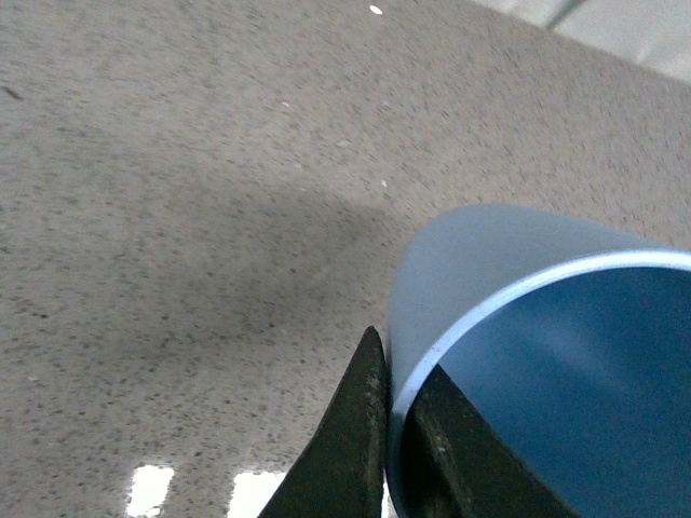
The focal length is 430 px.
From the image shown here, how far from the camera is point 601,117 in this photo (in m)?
0.36

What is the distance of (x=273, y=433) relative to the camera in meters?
0.23

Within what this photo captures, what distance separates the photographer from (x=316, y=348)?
24.7 cm

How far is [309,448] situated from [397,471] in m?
0.02

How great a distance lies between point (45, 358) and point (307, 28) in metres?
0.26

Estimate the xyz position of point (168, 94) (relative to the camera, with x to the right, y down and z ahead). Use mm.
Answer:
(-106, -103, 257)

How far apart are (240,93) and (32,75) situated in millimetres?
113

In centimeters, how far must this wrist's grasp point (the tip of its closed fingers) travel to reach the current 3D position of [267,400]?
15.1

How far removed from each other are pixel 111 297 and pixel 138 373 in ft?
0.14

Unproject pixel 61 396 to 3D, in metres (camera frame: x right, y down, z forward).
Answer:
(-0.137, 0.063, 0.206)

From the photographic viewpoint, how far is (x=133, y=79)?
25.3 centimetres

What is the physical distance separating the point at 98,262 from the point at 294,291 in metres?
0.10

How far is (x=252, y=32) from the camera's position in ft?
0.93

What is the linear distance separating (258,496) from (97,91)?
24.2 cm

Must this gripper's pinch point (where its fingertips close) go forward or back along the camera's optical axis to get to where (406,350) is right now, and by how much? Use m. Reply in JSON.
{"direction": "back", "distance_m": 0.021}

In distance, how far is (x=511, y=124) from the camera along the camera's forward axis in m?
0.33

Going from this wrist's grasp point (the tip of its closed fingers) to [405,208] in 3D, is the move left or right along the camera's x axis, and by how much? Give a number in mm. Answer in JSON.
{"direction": "right", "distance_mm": 30}

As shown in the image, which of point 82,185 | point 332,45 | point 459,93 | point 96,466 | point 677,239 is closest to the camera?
point 96,466

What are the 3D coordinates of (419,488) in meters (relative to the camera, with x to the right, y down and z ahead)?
(0.013, 0.038, 0.073)

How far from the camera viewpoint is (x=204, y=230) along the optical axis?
244 millimetres

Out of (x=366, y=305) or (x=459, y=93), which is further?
(x=459, y=93)

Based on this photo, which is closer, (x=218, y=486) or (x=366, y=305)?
(x=218, y=486)

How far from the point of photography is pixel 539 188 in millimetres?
325

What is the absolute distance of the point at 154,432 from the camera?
0.701 ft

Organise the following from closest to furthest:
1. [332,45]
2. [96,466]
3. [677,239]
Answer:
[96,466]
[332,45]
[677,239]

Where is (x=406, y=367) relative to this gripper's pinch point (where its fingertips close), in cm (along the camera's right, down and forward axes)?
(0.1, 0.0, -2.6)

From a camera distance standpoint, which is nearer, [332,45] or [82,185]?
[82,185]
